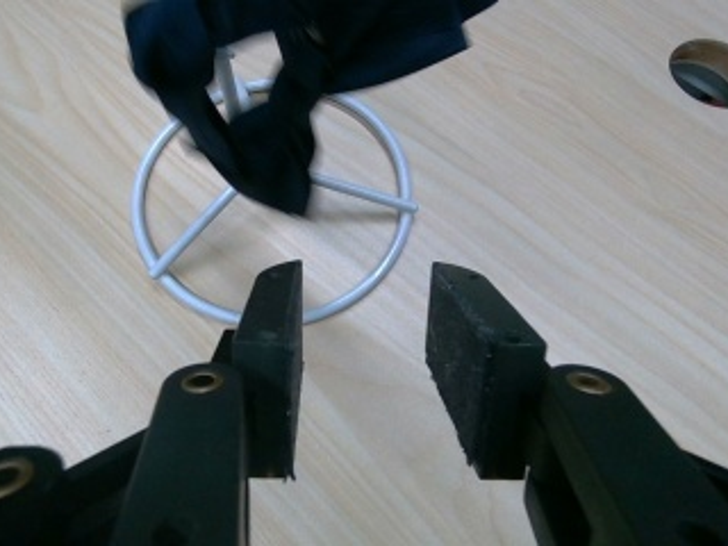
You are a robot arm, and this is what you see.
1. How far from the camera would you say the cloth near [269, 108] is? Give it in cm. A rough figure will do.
16 cm
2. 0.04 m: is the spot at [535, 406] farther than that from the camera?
Yes
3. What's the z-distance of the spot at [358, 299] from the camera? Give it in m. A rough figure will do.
0.23 m
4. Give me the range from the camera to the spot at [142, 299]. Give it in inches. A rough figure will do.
9 in
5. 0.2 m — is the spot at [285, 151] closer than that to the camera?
Yes
